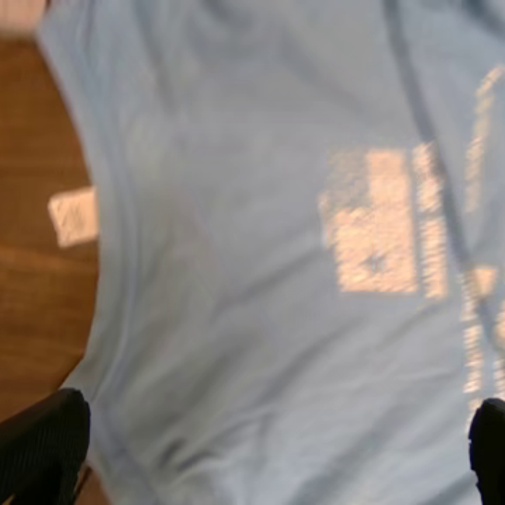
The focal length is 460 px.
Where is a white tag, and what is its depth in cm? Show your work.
Location: (75, 204)
Opposite edges: (69, 191), (80, 243)
Size in pixels = sqrt((80 - 69)**2 + (243 - 191)**2) = 53 px
Physical size ~ 2.9 cm
Distance from the camera = focal length * physical size / size in pixels = 460 * 2.9 / 53 = 25.2 cm
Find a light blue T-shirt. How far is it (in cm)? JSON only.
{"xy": [411, 180], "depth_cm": 28.7}
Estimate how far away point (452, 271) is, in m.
0.293
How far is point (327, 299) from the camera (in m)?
0.277
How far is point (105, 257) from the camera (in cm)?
25.3
